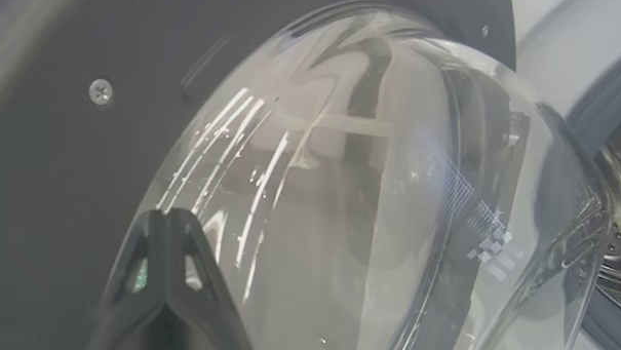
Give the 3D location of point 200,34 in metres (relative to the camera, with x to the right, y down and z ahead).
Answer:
(-0.026, -0.034, 0.119)

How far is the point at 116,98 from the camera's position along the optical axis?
0.11m

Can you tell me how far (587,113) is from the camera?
0.43 meters

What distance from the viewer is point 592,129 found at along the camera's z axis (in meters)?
0.43

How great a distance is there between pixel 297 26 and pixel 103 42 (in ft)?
0.21

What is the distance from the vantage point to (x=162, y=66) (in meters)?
0.11

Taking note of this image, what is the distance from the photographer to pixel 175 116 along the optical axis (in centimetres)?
12.1

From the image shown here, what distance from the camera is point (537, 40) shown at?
420 millimetres

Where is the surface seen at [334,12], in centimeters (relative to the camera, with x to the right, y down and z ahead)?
(0.7, -4.9, 16.0)

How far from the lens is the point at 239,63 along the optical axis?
133 millimetres

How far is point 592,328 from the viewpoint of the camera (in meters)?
0.49

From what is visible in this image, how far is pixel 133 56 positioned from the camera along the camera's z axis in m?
0.11

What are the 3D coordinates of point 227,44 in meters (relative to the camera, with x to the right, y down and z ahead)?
(-0.020, -0.033, 0.127)
